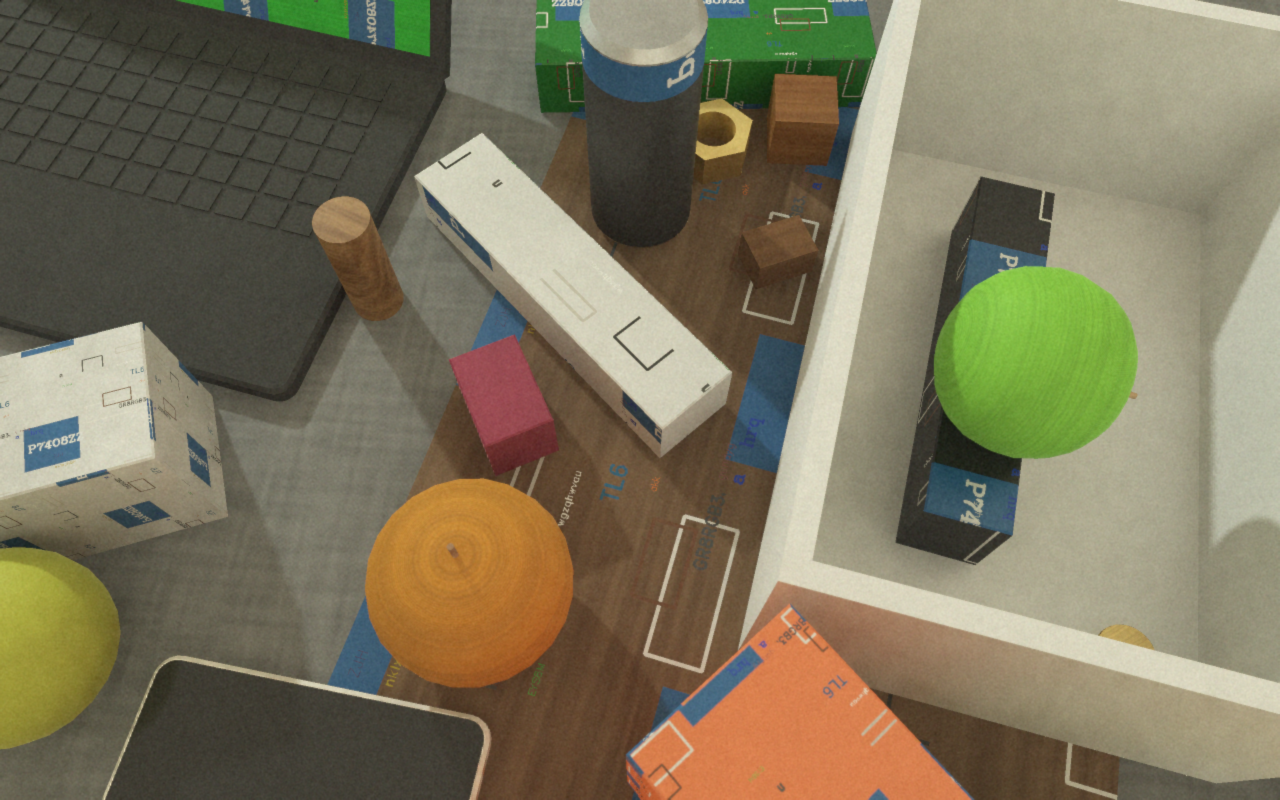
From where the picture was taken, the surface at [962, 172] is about 0.505 m away.
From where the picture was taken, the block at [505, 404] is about 0.404 m away.
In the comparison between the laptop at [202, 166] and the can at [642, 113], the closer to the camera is the can.
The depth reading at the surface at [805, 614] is 0.313 m.
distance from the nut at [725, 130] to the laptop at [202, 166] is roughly 0.284 m
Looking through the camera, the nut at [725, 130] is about 0.508 m away.
